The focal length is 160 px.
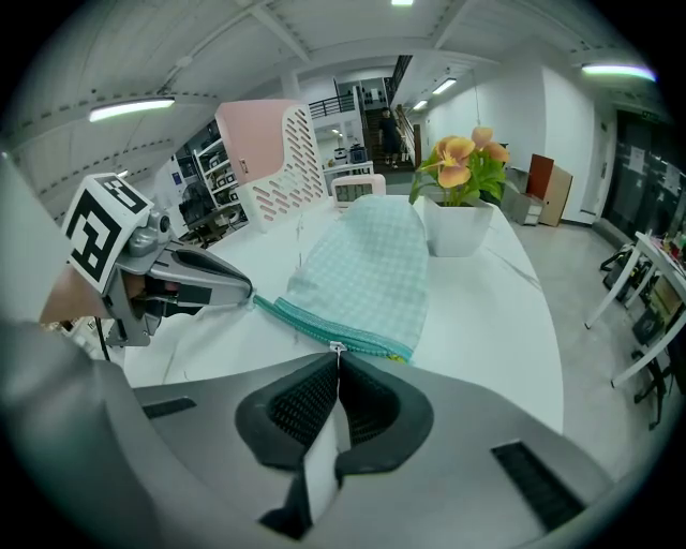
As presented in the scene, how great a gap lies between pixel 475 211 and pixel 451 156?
6.1 cm

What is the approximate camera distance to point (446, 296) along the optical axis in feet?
0.456

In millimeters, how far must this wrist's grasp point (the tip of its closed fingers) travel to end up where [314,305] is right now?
45

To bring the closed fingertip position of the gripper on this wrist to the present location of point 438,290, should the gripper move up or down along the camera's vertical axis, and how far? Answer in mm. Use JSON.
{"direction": "up", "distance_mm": 34}

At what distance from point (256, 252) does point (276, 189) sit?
0.183m

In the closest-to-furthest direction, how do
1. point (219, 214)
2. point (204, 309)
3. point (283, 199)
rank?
point (204, 309)
point (283, 199)
point (219, 214)

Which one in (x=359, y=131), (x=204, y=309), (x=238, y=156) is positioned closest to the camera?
(x=204, y=309)

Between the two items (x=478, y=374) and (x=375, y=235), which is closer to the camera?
(x=478, y=374)

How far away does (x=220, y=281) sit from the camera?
136 millimetres

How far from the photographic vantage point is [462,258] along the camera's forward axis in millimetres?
173

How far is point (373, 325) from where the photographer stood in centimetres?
12.6

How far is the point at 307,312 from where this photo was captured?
0.137 meters

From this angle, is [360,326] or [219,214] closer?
[360,326]

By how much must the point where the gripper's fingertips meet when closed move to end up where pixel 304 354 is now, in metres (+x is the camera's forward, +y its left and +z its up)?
(0.016, 0.022, -0.015)

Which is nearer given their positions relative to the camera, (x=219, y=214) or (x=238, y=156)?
(x=238, y=156)

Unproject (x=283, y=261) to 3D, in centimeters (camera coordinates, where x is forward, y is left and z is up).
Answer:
(25.0, 9.2, 1.7)

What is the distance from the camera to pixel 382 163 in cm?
386.7

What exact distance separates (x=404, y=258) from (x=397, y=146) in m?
5.020

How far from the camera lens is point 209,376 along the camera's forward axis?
111mm

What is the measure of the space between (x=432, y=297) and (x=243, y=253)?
1.129 ft

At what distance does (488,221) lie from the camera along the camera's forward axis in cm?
13.6

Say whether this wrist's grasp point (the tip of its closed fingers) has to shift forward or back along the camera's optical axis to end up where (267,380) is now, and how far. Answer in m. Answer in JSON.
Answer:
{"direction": "back", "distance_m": 0.042}

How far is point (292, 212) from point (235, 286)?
0.330 metres

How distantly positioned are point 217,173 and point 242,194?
3.647m

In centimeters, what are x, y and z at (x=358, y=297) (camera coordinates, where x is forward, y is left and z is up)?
(14.4, -1.6, -2.4)

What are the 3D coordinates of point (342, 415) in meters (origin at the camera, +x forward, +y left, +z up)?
(0.089, -0.001, -0.099)

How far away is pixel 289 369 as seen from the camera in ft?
0.254
